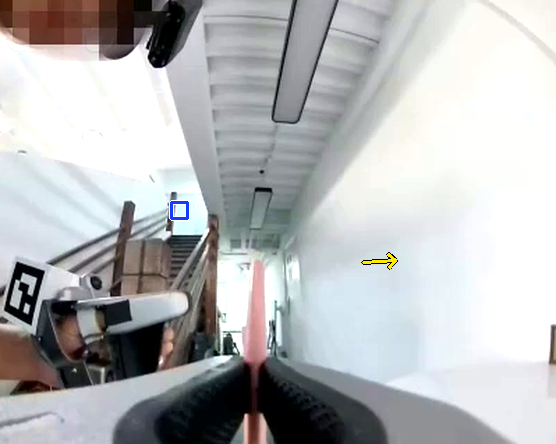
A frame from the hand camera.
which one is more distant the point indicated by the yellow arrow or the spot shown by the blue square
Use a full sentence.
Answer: Of the two, the point indicated by the yellow arrow and the spot shown by the blue square, the farther is the spot shown by the blue square.
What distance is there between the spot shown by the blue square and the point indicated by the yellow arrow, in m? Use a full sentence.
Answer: The straight-line distance between the spot shown by the blue square and the point indicated by the yellow arrow is 5.79 m.
